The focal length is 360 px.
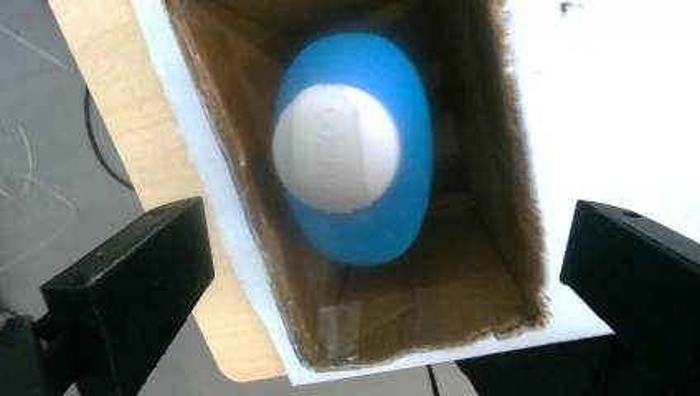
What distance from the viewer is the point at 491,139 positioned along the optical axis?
0.14 metres

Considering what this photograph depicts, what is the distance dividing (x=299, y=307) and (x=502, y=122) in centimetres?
10.2

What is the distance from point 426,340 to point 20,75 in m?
1.43

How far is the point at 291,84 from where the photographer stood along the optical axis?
0.11 m

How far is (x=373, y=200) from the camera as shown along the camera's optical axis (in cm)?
9.4

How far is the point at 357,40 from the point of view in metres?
0.11

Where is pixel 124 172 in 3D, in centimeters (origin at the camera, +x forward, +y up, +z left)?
(108.8, 7.7, 68.5)

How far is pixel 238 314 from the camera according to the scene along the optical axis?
1.189 feet

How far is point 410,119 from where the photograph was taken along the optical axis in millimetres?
103

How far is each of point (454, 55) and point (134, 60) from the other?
28.0 cm

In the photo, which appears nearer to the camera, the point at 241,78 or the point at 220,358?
the point at 241,78

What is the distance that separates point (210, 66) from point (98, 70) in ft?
0.90

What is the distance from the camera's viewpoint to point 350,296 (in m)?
0.17

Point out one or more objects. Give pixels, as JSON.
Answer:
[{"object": "open cardboard box", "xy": [496, 205]}]

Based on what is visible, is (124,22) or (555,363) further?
(555,363)

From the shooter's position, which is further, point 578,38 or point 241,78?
point 578,38

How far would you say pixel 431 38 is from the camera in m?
0.25

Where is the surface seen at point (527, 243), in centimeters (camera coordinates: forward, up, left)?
(12.1, -1.6, -6.1)
